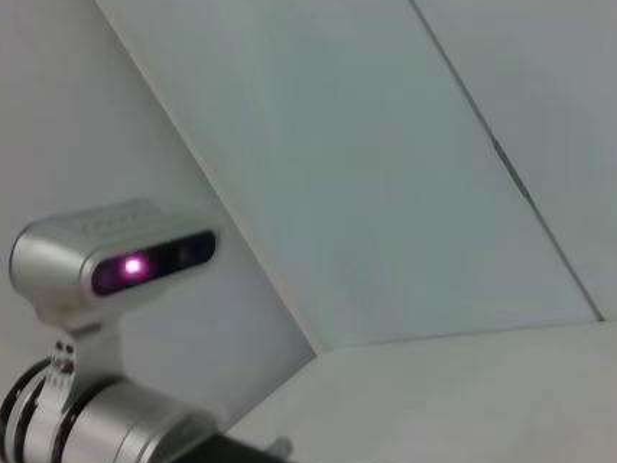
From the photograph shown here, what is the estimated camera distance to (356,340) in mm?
963

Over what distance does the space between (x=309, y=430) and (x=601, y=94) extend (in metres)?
0.421

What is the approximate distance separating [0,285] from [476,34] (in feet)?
1.648

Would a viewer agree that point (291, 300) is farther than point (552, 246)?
Yes

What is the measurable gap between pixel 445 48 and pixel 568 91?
10.3cm

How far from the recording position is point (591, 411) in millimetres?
591

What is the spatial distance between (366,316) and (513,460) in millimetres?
355

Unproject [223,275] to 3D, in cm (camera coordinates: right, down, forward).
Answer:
(-9.4, 4.8, 96.2)

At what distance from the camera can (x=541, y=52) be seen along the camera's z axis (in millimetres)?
599

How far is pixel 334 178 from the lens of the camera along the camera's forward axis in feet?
2.744

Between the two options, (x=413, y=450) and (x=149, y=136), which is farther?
(x=149, y=136)

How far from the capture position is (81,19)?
0.916m

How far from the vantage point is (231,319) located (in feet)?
3.152

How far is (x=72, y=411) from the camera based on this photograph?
41.0 cm

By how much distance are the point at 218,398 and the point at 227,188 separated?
22.8 cm

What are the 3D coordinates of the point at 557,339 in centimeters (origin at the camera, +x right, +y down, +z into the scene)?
(20.3, 8.8, 71.7)

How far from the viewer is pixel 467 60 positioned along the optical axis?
64.7 centimetres

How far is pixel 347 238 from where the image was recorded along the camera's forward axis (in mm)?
874

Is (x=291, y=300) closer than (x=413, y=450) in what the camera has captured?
No

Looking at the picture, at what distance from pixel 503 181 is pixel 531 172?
2.9cm

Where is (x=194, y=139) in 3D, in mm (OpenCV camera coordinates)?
(-126, -101, 964)
